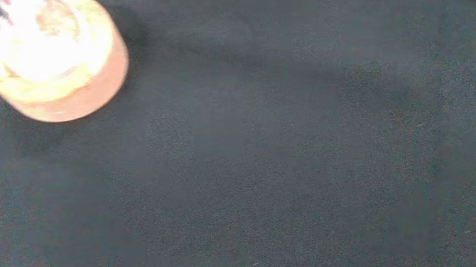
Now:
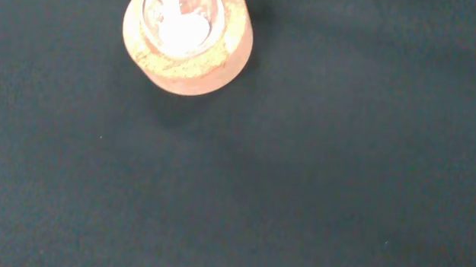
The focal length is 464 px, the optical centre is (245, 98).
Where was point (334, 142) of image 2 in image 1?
[206, 163]
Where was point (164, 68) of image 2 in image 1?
[22, 92]
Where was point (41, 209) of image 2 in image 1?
out of view
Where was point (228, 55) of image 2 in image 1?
[91, 76]
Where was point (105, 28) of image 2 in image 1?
out of view
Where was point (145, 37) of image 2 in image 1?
[1, 61]
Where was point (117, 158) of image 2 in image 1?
out of view
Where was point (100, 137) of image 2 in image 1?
out of view
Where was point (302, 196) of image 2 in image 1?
[171, 221]
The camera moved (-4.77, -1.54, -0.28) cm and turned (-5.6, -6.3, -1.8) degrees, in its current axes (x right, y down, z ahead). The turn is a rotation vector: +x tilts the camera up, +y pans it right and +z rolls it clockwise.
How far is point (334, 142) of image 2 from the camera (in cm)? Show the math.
Same point in image 1: (206, 163)
Lens distortion: small
Without the rotation = (206, 163) rotated by (5.6, 6.3, 1.8) degrees = (256, 117)
Disparity in x = 256 - 334 = -78 px
Pixels from centre = 256 - 245 = 11 px
Depth = (focal length × move right - pixels from centre × move ahead) / disparity = (464 × (-4.77) - 11 × (-0.28)) / (-78) = (-2213.28 - (-3.08)) / (-78) = -2210.2 / (-78) = 28.3 cm
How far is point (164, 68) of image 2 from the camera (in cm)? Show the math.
Same point in image 1: (22, 92)
Lens distortion: small
Without the rotation = (22, 92) rotated by (5.6, 6.3, 1.8) degrees = (82, 42)
Disparity in x = 82 - 164 = -82 px
Pixels from centre = 82 - 245 = -163 px
Depth = (focal length × move right - pixels from centre × move ahead) / disparity = (464 × (-4.77) - (-163) × (-0.28)) / (-82) = (-2213.28 - 45.64) / (-82) = -2258.92 / (-82) = 27.5 cm
